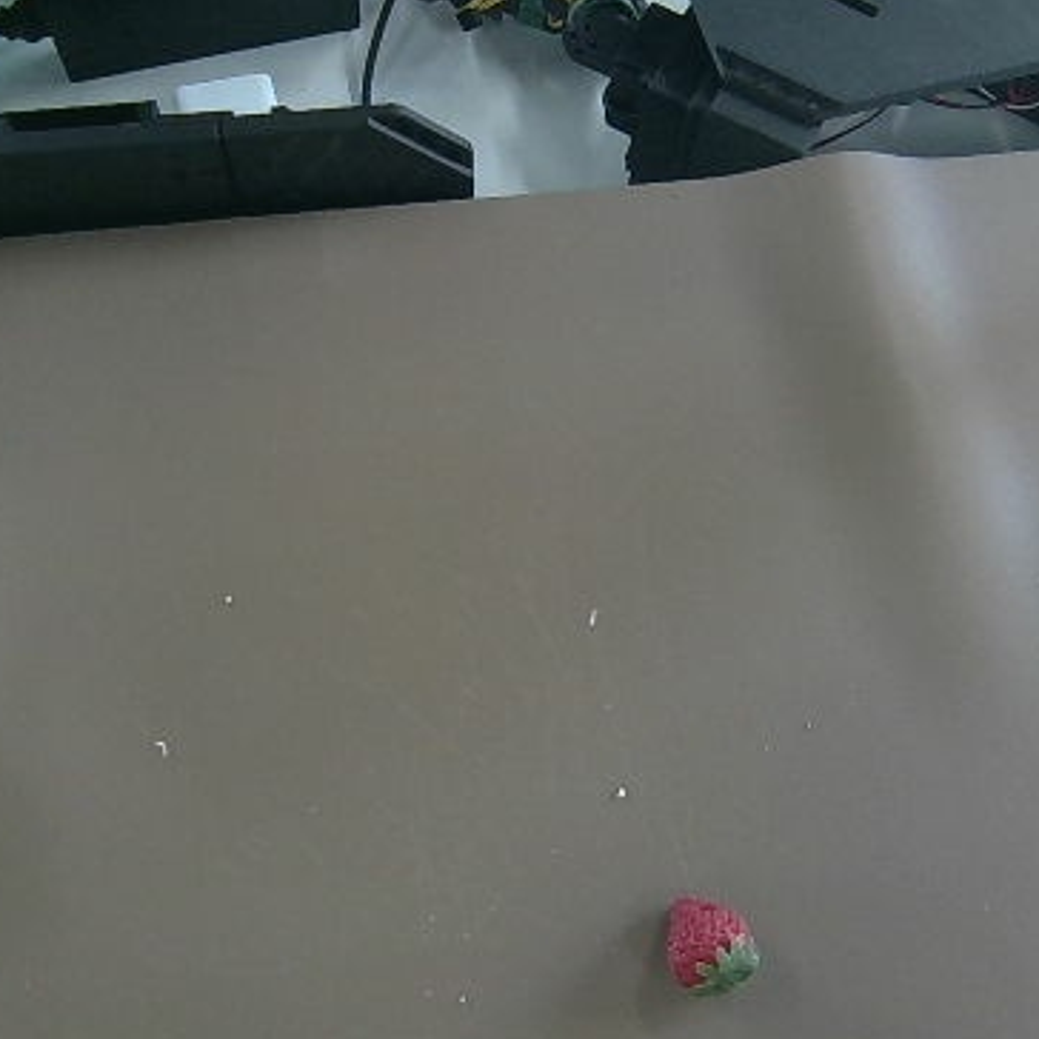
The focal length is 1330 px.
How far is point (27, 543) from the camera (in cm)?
53.5
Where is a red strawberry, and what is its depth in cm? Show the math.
Position in the image: (712, 957)
Edge pixels: (666, 946), (754, 946)
Span in pixels = 754 - 666 = 88 px
Physical span ≈ 3.2 cm
Depth = focal length * physical span / span in pixels = 1330 * 3.2 / 88 = 48.4 cm
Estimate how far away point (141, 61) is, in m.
0.724
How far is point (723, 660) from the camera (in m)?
0.540
